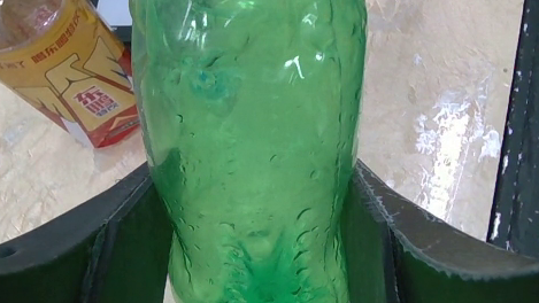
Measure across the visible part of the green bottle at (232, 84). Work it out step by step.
True span ≈ 5.1 cm
Opposite edges: (136, 84), (361, 84)
Apparent span = 361 − 136 = 225 px
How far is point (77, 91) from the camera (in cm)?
25.3
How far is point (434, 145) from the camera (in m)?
0.316
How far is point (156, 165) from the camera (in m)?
0.107
